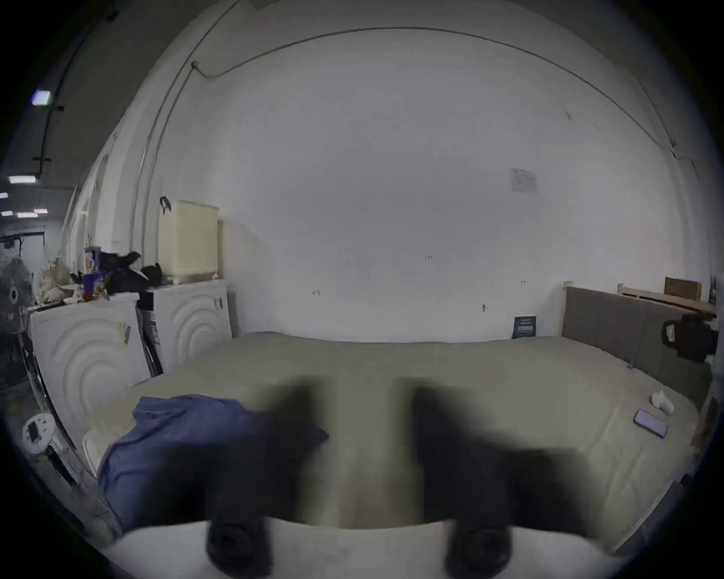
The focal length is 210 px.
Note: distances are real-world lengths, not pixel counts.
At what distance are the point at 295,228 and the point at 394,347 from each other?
0.877 m

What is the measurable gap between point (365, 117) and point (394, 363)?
1.390 m

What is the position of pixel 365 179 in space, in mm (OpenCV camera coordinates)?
(19, -616, 1088)

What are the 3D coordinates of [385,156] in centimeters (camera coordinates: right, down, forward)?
(12.9, -75.5, 104.9)

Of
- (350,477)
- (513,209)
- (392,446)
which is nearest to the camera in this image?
(350,477)

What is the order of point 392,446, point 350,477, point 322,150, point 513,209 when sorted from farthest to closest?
point 322,150, point 513,209, point 392,446, point 350,477

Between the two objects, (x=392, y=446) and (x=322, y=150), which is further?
(x=322, y=150)

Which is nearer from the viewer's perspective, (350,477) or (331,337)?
(350,477)

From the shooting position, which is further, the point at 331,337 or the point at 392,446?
the point at 331,337

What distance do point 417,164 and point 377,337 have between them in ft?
3.253

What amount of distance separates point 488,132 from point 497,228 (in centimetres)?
60.8

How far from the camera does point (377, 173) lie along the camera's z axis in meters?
1.071

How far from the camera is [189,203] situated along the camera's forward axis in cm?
94.8

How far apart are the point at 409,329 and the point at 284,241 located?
0.895 meters

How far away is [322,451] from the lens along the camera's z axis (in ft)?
1.292

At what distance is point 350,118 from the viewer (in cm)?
105.2

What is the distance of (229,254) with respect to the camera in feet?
4.358

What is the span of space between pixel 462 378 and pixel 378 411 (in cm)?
35.8

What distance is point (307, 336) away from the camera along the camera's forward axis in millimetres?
1263

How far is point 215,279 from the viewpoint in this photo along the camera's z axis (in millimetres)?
1240

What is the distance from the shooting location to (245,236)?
1.284 meters

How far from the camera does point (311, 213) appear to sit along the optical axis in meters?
1.171

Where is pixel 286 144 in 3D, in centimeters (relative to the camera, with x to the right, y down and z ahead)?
(-50.1, -96.4, 114.9)
